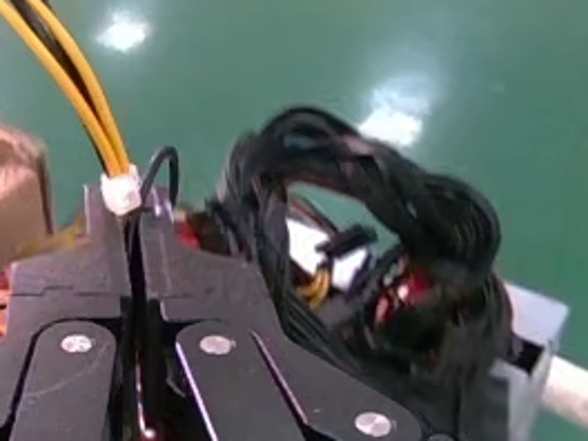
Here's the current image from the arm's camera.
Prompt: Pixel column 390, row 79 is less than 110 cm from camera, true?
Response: No

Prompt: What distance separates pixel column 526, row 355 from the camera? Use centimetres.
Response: 44.7 cm

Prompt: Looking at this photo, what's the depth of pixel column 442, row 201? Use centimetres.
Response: 35.4 cm

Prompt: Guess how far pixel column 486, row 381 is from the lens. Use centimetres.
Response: 41.1 cm

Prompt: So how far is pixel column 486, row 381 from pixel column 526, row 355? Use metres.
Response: 0.042 m

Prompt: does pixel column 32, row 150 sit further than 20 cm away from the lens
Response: Yes

